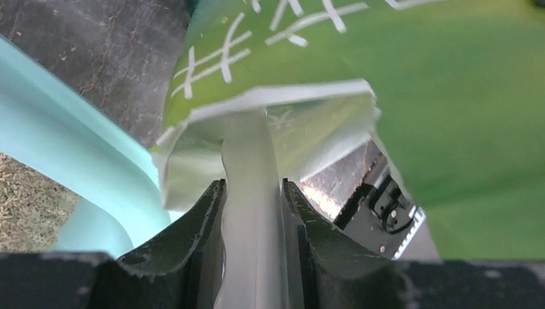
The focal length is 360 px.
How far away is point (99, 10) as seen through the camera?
0.274m

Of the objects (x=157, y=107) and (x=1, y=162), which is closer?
(x=1, y=162)

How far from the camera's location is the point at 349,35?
0.139m

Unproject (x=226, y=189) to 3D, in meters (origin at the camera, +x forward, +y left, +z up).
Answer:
(0.129, 0.017, -0.013)

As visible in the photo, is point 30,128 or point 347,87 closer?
point 347,87

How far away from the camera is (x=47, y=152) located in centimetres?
17.2

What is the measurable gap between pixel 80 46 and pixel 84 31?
0.012 meters

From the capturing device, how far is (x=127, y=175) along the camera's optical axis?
0.209 meters

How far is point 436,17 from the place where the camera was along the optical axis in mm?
132

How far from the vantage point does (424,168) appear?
0.120 meters

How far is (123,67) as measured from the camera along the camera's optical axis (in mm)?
293

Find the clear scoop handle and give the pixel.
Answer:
(250, 225)

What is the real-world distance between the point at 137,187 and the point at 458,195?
6.71 inches

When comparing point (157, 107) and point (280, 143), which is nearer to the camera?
point (280, 143)

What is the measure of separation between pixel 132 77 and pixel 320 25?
21.0 cm

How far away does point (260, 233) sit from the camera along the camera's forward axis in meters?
0.122

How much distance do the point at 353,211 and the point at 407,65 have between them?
36.4cm

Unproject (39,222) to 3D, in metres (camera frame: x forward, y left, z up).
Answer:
(0.285, 0.192, -0.056)
